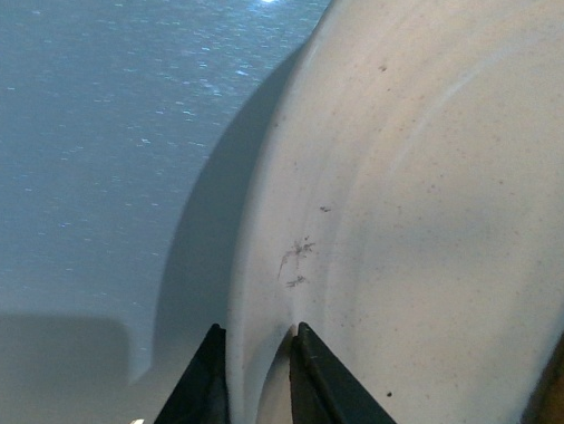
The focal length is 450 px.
In what sideways direction, relative to this photo, does the plate seen at (418, 218) have to be moved to line up with the gripper?
A: right
B: left
B
So if the arm pushes the gripper 0.8 cm forward, do the fingertips end up past the plate seen at (418, 218) or not?
A: No
B: Yes
A
